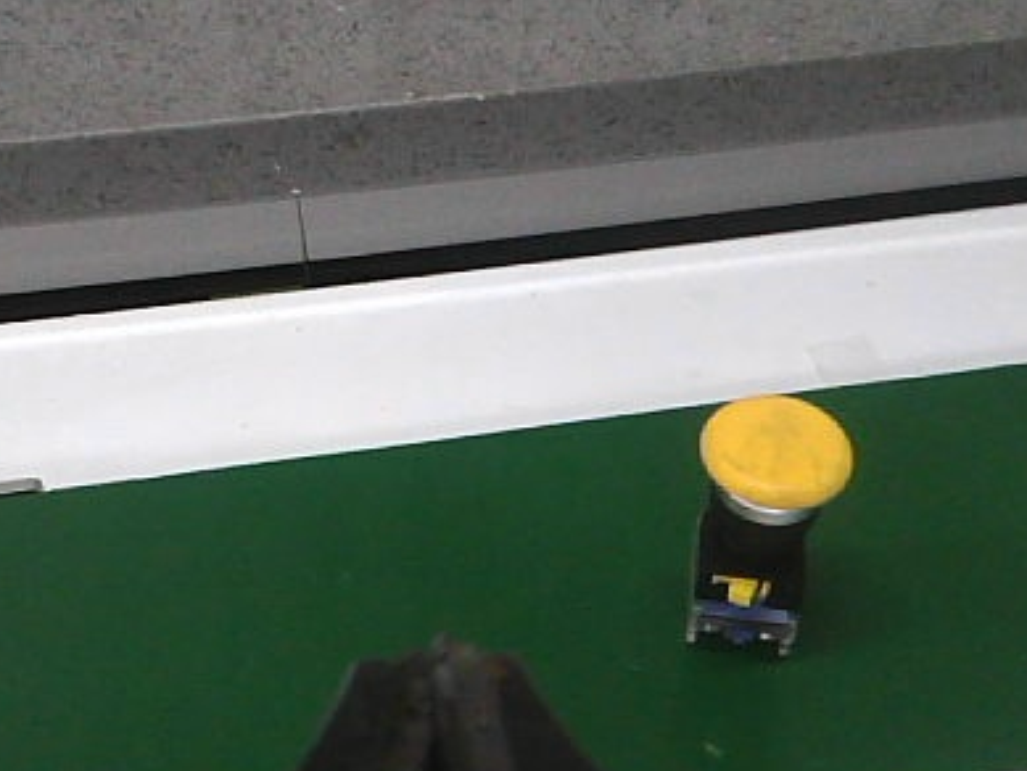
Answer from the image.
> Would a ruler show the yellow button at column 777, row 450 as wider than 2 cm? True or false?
True
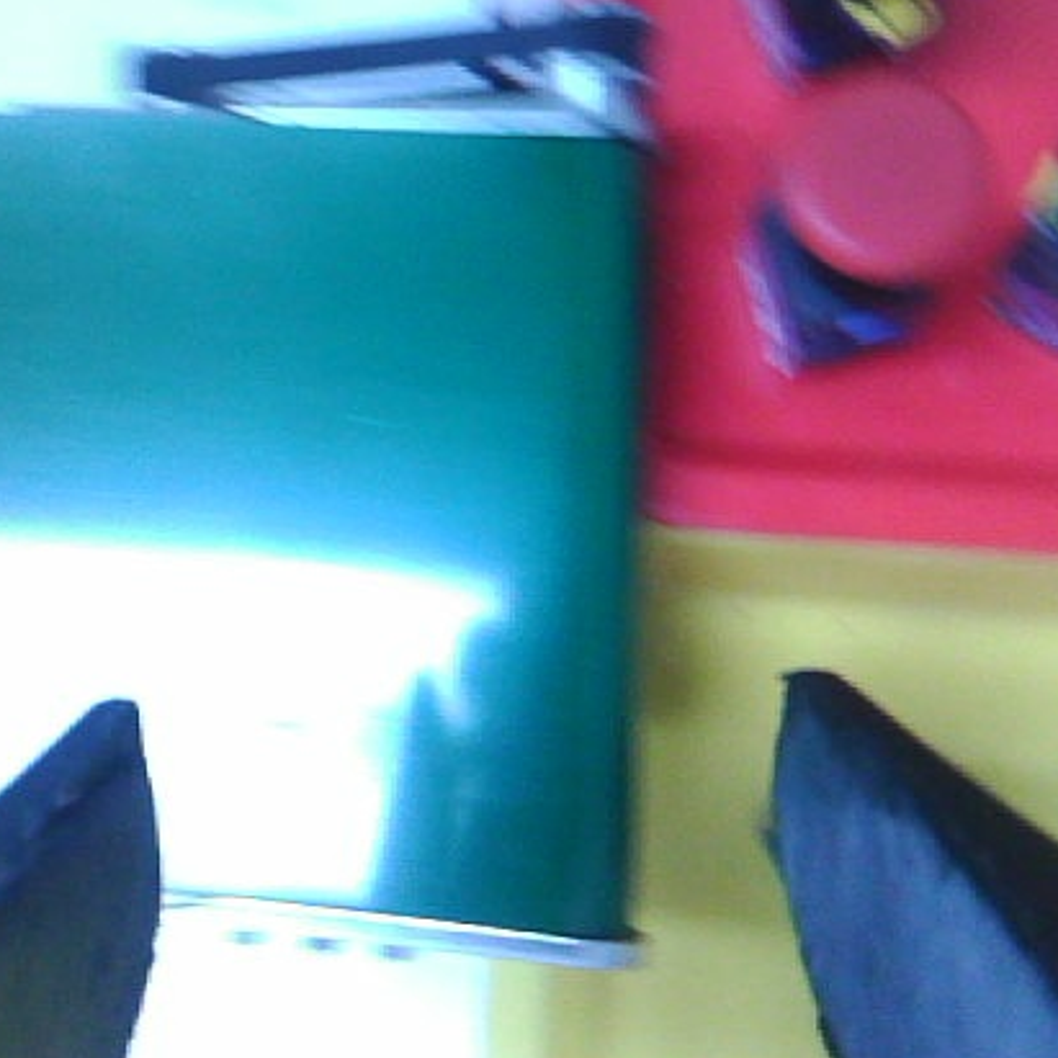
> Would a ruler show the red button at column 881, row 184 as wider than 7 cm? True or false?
False
